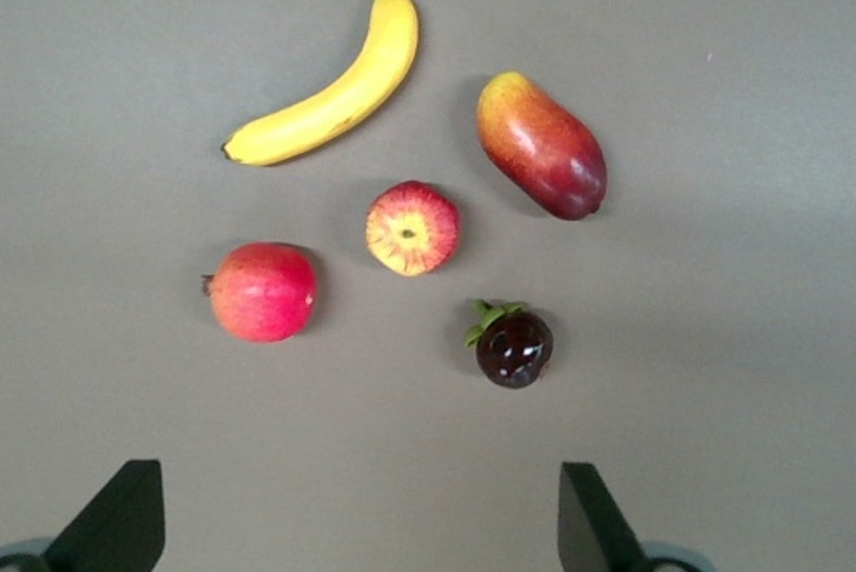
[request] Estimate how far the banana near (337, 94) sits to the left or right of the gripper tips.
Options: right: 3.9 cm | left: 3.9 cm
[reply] left: 3.9 cm
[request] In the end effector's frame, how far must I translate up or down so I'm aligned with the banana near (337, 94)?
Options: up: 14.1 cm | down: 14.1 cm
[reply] up: 14.1 cm
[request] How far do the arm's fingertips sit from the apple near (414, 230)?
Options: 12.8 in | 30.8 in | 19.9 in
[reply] 12.8 in
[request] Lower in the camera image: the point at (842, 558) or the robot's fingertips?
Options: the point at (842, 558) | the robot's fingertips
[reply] the point at (842, 558)
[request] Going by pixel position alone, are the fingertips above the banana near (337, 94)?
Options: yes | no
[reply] no
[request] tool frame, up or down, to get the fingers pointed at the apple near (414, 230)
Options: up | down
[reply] up
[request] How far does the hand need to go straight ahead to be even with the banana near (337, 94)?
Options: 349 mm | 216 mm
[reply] 349 mm
